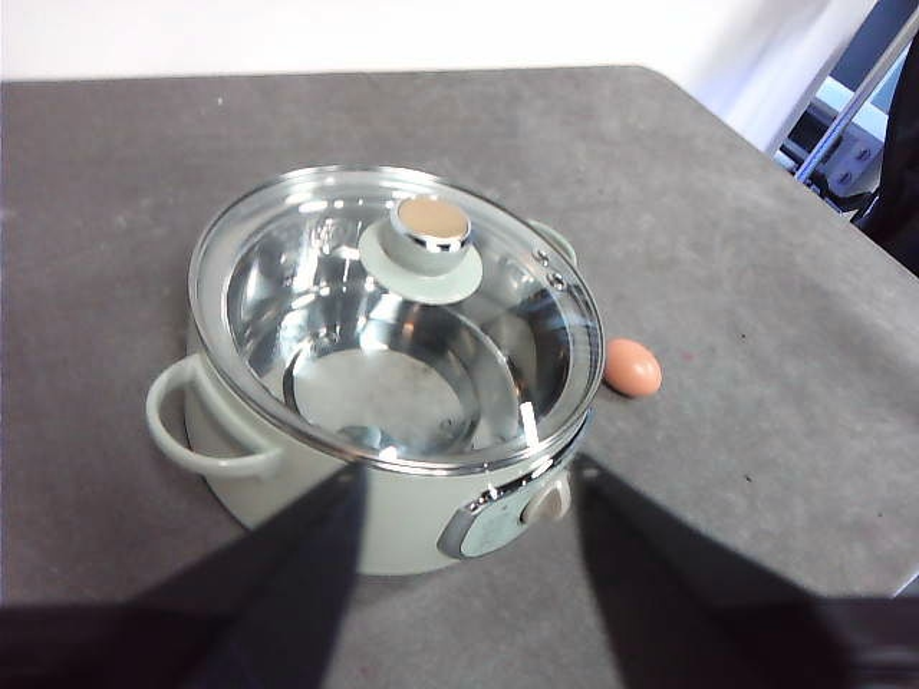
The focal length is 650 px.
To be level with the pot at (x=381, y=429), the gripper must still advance 27.9 centimetres.
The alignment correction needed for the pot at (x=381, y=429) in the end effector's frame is 6.0 centimetres to the left and 13.7 centimetres down.
